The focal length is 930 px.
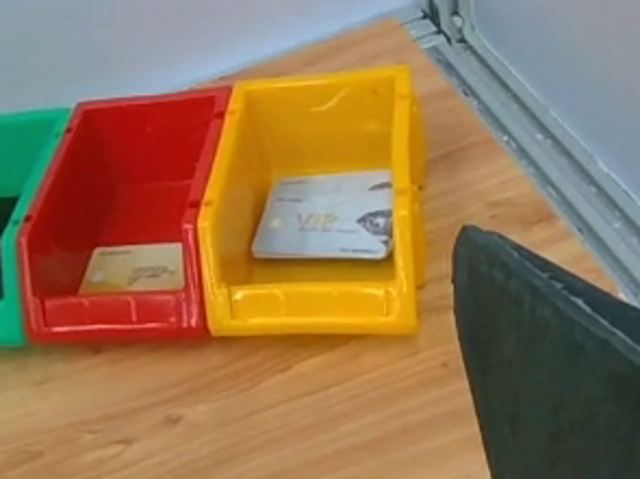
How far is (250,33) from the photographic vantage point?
31.99 inches

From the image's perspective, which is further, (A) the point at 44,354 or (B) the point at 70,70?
(B) the point at 70,70

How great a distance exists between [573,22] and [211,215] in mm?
271

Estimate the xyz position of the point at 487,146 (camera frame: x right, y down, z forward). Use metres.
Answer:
(0.112, -0.065, 0.662)

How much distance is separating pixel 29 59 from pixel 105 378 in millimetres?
325

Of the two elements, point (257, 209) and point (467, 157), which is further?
point (467, 157)

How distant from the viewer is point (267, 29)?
2.670ft

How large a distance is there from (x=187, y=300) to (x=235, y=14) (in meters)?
0.34

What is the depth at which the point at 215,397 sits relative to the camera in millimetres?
547

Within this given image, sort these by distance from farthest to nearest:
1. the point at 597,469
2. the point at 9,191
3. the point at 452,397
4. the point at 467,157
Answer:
the point at 9,191 → the point at 467,157 → the point at 452,397 → the point at 597,469

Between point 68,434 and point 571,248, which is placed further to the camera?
point 571,248

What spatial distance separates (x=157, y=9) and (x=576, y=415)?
0.71 meters

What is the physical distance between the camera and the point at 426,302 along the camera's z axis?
1.876 feet

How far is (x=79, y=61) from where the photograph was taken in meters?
0.78

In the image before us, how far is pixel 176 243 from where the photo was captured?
637 mm

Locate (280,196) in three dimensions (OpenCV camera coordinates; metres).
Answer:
(-0.028, -0.030, 0.632)

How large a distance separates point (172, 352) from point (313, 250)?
107 millimetres

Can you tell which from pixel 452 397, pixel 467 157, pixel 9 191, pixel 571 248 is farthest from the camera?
pixel 9 191

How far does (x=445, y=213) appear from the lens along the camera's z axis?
0.62 meters

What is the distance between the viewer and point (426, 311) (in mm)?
566

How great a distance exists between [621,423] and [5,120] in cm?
62.6

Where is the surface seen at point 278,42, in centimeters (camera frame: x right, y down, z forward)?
(-3.8, -17.7, 82.6)

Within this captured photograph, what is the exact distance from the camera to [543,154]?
2.149 feet
